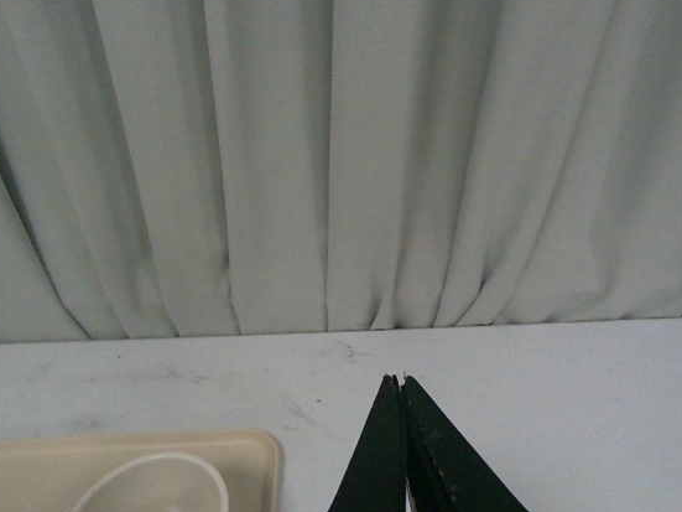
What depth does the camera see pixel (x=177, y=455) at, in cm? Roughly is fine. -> 31
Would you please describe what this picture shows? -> A dark, pointed gripper reaches over a white surface with a beige tray holding a pale round container, in front of a light grey curtain.
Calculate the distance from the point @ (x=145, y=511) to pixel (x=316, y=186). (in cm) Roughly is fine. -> 29
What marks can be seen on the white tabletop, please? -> Faint grey smudges and small dark specks
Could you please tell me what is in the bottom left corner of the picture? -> It is a beige tray with rounded corners, holding a pale, round-rimmed container.
